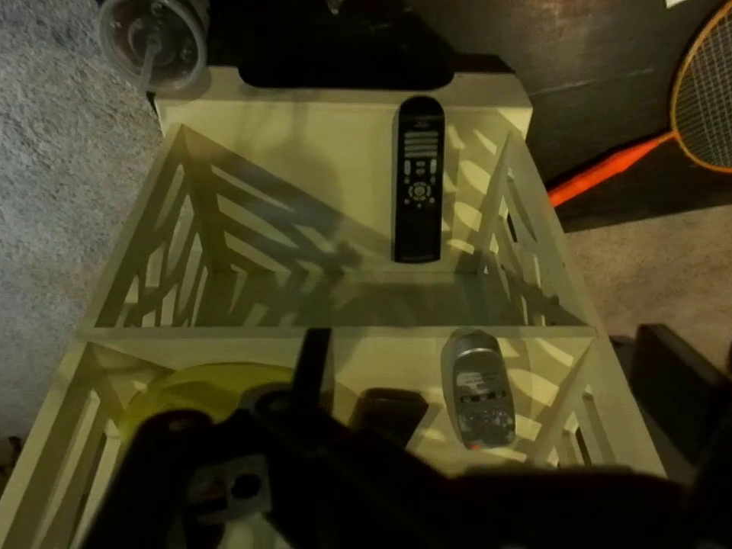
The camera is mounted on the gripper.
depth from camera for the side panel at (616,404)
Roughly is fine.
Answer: 39 centimeters.
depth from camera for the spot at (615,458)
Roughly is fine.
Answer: 39 centimeters.
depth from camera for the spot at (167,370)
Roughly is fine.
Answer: 43 centimeters.
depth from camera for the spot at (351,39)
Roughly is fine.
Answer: 66 centimeters.
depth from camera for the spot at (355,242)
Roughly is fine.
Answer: 76 centimeters.
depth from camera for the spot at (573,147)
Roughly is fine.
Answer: 77 centimeters.
